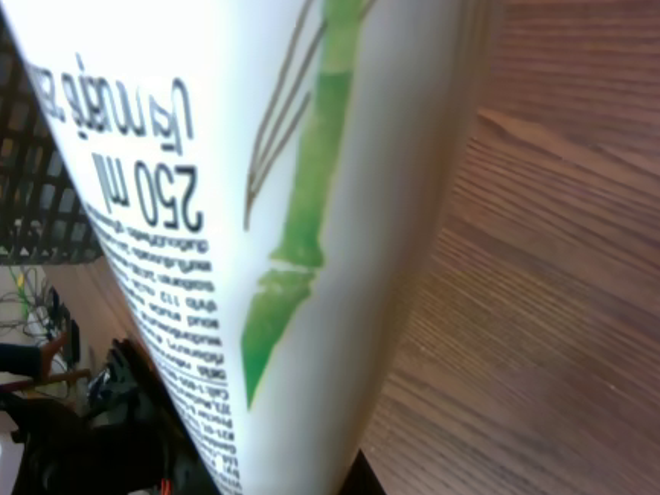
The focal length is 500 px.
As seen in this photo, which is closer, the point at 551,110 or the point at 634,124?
the point at 634,124

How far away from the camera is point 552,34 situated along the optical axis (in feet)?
1.044

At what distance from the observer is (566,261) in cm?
29.5

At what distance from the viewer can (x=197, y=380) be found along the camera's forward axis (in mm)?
60

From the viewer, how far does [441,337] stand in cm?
33.5

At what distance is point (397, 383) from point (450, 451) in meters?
0.055

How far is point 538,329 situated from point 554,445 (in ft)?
0.212

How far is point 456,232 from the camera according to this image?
13.34 inches

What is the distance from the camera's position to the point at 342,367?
6.1cm

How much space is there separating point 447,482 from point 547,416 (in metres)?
0.078

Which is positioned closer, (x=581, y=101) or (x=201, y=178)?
(x=201, y=178)

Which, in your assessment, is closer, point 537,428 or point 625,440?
point 625,440

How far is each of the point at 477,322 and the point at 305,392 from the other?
0.918ft

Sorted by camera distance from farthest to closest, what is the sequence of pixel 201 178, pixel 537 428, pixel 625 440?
1. pixel 537 428
2. pixel 625 440
3. pixel 201 178

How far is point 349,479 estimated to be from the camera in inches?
2.57

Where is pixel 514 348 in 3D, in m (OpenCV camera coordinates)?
(0.110, 0.061, 0.306)

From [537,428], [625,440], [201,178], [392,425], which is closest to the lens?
[201,178]

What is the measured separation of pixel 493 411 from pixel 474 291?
2.93 inches

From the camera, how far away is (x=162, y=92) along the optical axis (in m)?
0.046

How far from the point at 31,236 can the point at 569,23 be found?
51.4cm

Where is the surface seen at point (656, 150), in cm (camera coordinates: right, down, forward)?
(17.3, -5.2, 27.6)

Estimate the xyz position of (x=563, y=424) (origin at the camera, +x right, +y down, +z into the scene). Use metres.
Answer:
(0.130, 0.099, 0.285)

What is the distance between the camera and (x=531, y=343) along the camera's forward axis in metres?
0.300
